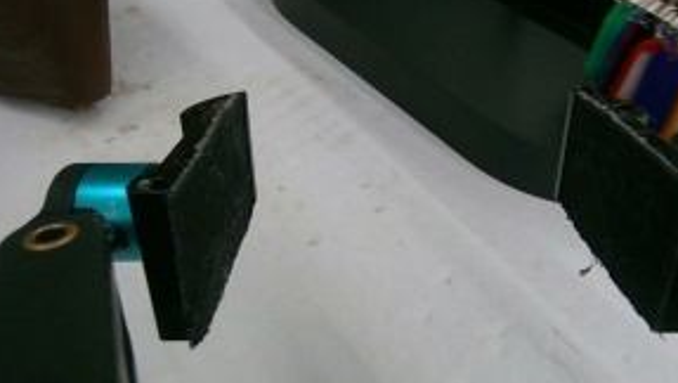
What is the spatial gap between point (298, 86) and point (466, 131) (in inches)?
3.72

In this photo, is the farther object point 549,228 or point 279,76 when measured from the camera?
point 279,76

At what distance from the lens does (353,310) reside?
0.193 meters

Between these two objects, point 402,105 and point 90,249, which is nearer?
point 90,249

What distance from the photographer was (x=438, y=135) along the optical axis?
25.1cm

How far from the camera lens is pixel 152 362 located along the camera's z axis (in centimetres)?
17.9

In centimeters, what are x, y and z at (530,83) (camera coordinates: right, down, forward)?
(10.8, -6.1, 28.1)

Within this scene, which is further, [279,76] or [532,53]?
[532,53]

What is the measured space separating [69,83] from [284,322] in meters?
0.152

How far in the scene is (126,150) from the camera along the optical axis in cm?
23.9

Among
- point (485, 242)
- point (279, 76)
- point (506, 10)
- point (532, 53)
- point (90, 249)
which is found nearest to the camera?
point (90, 249)

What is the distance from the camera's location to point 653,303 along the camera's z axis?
80mm

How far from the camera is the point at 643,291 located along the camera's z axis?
83mm

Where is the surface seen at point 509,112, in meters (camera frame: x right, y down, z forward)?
(0.090, -0.042, 0.264)

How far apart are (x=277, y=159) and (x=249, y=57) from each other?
81 mm

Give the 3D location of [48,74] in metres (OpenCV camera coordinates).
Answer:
(-0.133, -0.054, 0.238)

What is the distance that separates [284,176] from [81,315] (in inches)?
6.96

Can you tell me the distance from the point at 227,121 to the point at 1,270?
1.70 inches

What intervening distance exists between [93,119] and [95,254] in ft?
0.688

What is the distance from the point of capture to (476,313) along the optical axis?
194mm

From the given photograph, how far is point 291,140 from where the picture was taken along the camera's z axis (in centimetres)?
24.8

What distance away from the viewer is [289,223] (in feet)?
0.713

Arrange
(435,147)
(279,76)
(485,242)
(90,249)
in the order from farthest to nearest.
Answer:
(279,76), (435,147), (485,242), (90,249)
